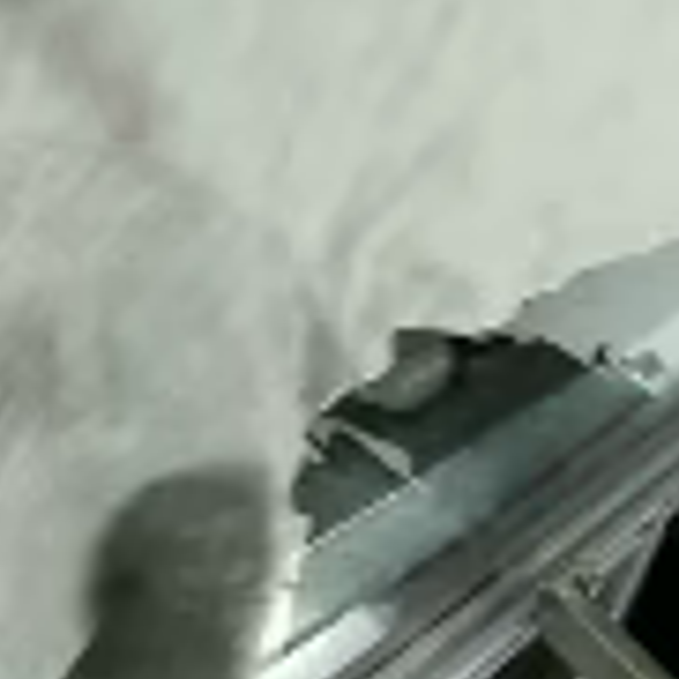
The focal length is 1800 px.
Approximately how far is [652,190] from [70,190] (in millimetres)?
295

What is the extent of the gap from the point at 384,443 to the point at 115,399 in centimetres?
18.3

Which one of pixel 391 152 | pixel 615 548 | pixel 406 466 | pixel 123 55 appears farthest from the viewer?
pixel 615 548

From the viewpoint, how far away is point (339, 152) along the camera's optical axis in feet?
1.120

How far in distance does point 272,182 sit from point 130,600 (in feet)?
0.309

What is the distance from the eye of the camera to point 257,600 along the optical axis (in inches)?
15.23

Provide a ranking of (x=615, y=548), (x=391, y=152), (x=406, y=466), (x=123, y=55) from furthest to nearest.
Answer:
(x=615, y=548), (x=406, y=466), (x=391, y=152), (x=123, y=55)

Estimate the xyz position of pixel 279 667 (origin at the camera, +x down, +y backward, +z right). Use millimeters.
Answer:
(92, -497, -17)

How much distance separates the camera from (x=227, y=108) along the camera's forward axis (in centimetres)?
29.9

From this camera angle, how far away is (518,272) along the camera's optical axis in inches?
18.38

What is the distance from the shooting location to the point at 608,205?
1.652 ft

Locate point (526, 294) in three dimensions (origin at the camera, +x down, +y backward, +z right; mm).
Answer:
(-12, -482, 50)

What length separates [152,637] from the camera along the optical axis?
0.375 m

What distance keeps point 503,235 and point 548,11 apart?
65mm

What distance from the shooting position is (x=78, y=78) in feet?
0.847

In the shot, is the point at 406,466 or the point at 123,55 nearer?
the point at 123,55

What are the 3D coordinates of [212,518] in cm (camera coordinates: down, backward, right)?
(3.7, -36.9, -2.6)

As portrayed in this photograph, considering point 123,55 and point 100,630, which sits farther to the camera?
point 100,630

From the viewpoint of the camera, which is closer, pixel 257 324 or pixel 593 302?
pixel 257 324

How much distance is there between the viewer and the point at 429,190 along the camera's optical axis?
0.386 m

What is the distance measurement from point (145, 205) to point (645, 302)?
0.368 m

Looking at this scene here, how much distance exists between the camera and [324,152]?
0.336 m

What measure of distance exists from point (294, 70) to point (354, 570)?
230 mm
